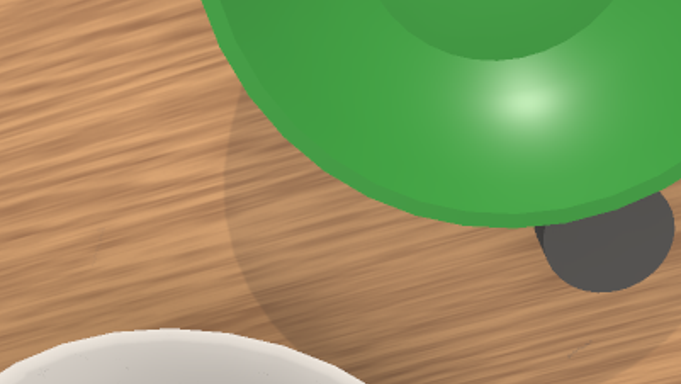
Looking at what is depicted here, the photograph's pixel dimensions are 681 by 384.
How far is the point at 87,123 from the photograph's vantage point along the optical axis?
159 mm

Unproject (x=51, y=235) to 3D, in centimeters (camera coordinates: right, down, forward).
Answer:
(-6.8, 1.0, 17.0)

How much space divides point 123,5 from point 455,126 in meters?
0.074

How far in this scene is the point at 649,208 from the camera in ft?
0.479

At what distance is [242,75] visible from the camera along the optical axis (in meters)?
0.120

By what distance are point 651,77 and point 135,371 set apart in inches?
5.17

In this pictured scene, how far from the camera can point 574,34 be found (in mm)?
140

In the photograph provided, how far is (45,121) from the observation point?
15.9cm

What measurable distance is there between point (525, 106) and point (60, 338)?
12.8cm

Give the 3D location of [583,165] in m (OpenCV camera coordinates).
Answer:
(0.047, -0.005, 0.131)

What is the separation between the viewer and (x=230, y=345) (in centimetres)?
15.6

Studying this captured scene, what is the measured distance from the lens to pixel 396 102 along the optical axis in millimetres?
138

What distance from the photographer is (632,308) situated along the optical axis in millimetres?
170

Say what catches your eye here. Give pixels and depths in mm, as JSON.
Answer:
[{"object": "bowl", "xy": [520, 16], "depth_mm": 139}, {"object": "cap", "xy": [610, 245], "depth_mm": 150}]

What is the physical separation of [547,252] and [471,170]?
1.25 inches
